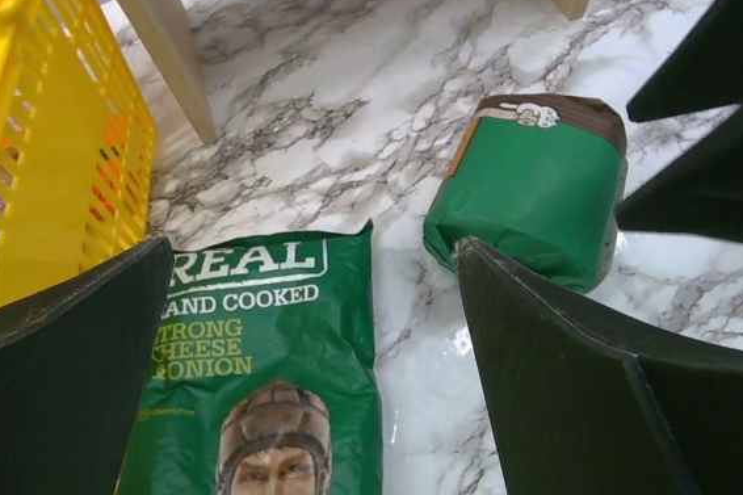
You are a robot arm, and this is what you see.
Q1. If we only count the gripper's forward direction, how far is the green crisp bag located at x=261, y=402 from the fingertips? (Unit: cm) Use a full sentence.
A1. For the fingertips to be even with the green crisp bag located at x=261, y=402, the arm must advance 2.3 cm.

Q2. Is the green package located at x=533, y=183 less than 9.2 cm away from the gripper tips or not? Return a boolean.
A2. False

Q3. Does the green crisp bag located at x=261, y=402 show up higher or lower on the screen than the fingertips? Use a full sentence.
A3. In the image, the green crisp bag located at x=261, y=402 appears lower than the fingertips.

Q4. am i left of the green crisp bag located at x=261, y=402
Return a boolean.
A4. False

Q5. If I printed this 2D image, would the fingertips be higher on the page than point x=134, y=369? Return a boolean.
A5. True.

